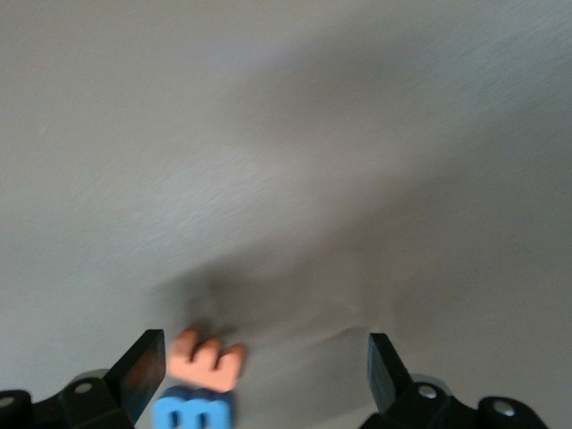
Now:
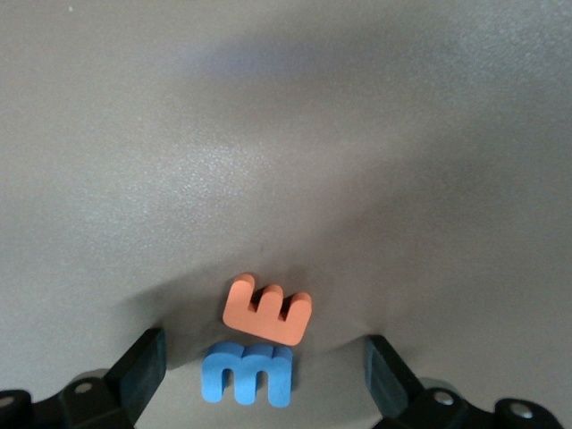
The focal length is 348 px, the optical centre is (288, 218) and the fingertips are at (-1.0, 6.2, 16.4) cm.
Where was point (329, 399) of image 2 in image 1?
out of view
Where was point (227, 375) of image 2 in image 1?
[176, 416]
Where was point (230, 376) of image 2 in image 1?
[178, 417]
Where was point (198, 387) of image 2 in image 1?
[154, 426]
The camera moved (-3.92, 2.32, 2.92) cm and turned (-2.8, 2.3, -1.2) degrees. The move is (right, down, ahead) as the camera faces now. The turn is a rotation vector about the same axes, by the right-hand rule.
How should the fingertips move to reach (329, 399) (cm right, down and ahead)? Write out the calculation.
Same point in image 1: out of view, so can't triangulate
Depth by eye ≈ 14.7 cm
Right of the camera ≈ 1.7 cm
Down from the camera ≈ 7.8 cm
From the fingertips = (right, down, depth) − fingertips = (1.7, 7.8, 14.7) − (-1.0, 6.2, 16.4) = (2.7, 1.6, -1.7) cm
Would closing now pinch that exact spot? maybe
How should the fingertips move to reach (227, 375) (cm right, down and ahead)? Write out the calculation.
Same point in image 1: (176, 416)
Lens distortion: small
Without the rotation = (176, 416) rotated by (2.8, -2.3, 1.2) degrees = (160, 394)
Shift in x = 160 − 227 = -67 px
Pixels from centre = 160 − 288 = -128 px
Depth = (focal length × move right − pixels from centre × move ahead) ÷ shift = (348 × (-3.92) − (-128) × 2.92) ÷ (-67) = (-1364.16 − (-373.76)) ÷ (-67) = -990.4 ÷ (-67) = 14.8 cm
Right of the camera = (x − centre x) × depth ÷ focal length = (227 − 288) × 14.8 ÷ 348 = -2.6 cm
Down from the camera = (y − centre y) × depth ÷ focal length = (375 − 218) × 14.8 ÷ 348 = 6.7 cm
From the fingertips = (right, down, depth) − fingertips = (-2.6, 6.7, 14.8) − (-1.0, 6.2, 16.4) = (-1.6, 0.5, -1.6) cm
Would closing now pinch that exact spot? yes
